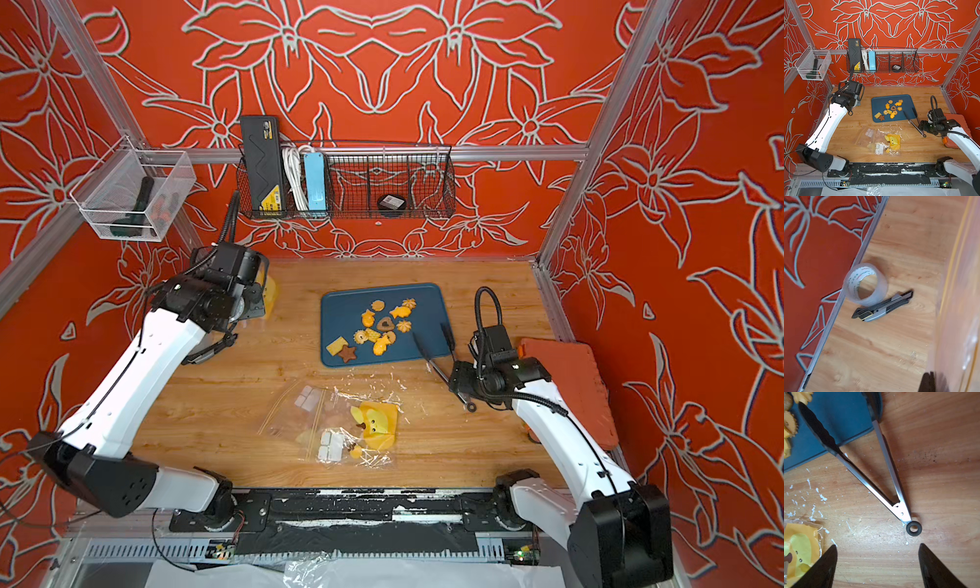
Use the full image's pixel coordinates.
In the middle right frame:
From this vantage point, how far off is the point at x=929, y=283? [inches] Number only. 15.3
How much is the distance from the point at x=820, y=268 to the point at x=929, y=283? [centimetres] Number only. 26.5
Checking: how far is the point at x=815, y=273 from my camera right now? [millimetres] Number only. 450
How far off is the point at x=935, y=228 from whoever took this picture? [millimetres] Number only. 424
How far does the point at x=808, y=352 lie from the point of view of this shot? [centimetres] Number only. 49.6
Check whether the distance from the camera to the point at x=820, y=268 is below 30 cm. Nope.
